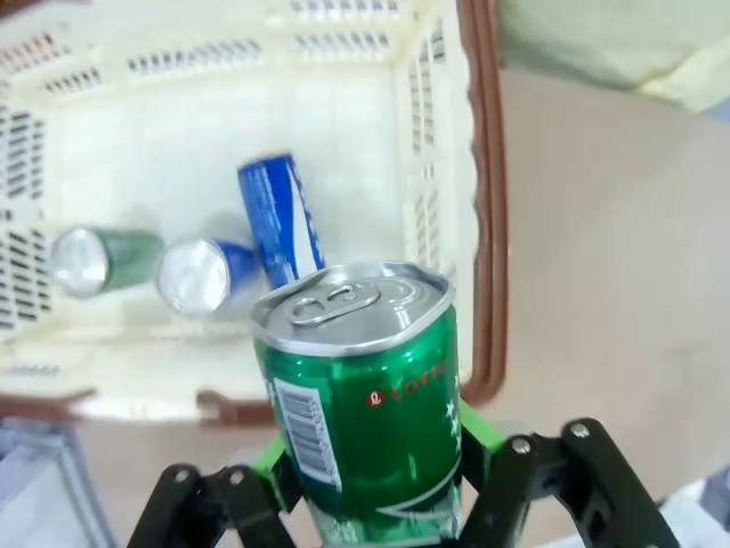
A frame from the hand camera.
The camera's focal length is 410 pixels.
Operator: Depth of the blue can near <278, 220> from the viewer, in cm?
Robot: The blue can near <278, 220> sits about 32.3 cm away.
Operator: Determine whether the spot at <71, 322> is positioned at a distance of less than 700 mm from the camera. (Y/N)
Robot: Y
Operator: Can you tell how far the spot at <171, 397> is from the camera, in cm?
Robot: I'd estimate 19.9 cm.
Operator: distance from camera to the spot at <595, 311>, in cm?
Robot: Close to 42.7 cm.
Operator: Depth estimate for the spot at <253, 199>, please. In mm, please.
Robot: Somewhere near 322 mm.
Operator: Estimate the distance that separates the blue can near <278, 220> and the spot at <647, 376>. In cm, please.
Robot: That's roughly 48.9 cm.
